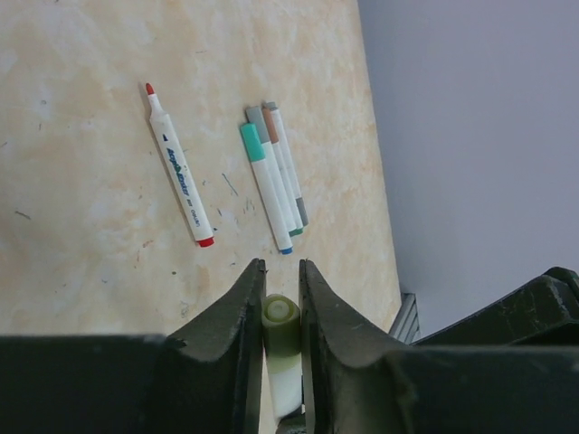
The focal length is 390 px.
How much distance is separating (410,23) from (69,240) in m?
0.587

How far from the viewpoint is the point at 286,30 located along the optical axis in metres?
0.387

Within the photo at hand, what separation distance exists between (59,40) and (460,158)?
0.588 meters

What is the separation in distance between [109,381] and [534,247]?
2.363ft

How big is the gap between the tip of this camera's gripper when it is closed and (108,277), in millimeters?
118

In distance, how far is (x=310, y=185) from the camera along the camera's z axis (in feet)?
1.377

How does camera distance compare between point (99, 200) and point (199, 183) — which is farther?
point (199, 183)

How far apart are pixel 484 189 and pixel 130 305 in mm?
582

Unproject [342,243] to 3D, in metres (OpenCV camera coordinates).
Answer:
(0.065, 0.033, 0.488)

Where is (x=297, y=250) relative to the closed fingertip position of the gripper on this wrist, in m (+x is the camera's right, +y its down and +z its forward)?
(0.010, 0.015, 0.244)

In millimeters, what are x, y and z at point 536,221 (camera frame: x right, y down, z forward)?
(384, 8, 613)

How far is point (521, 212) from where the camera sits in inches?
24.30

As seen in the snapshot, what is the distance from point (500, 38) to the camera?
552 millimetres

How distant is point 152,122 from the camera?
0.239 metres

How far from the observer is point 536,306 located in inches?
5.66

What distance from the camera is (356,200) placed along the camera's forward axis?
1.744ft

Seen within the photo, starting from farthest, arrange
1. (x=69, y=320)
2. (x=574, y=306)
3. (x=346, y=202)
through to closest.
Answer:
(x=346, y=202)
(x=69, y=320)
(x=574, y=306)

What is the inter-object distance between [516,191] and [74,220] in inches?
24.44

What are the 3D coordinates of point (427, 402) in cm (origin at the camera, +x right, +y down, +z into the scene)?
(1.1, 1.5, 3.1)

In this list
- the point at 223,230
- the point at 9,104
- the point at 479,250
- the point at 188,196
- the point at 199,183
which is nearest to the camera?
the point at 9,104

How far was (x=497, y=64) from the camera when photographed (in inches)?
22.23

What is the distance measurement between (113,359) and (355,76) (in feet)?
1.850

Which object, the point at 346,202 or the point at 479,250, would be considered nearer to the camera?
the point at 346,202

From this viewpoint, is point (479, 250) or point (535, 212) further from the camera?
point (479, 250)

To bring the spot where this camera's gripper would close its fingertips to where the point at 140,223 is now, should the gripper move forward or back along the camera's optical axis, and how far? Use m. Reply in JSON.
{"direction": "forward", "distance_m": 0.084}

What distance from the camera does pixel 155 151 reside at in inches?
9.65

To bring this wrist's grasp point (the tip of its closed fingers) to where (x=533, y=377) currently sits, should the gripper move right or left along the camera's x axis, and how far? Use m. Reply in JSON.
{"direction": "right", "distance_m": 0.023}
